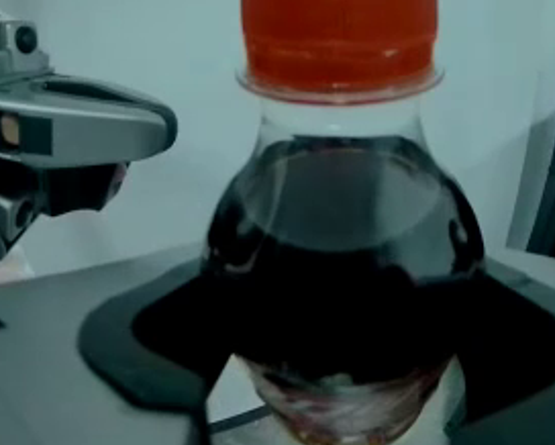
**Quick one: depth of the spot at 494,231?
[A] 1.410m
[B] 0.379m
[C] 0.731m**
[C] 0.731m

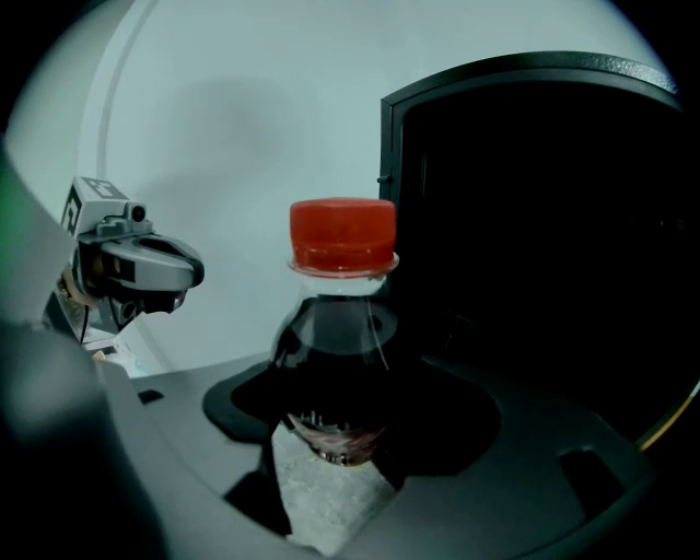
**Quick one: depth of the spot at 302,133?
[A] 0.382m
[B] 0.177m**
[A] 0.382m

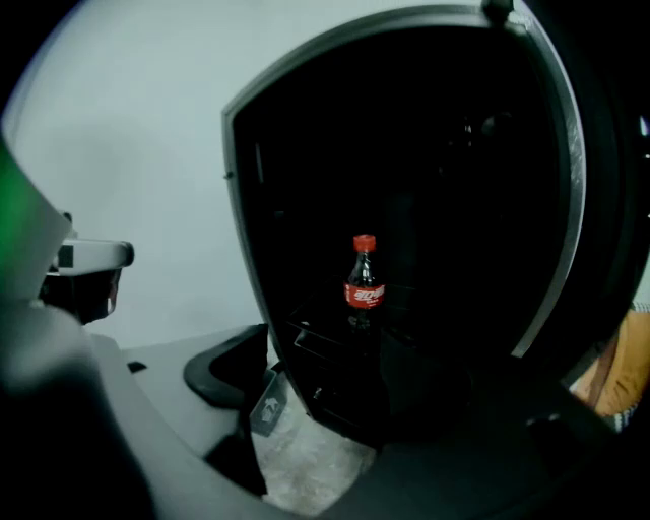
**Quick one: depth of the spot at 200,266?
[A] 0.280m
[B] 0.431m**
[B] 0.431m

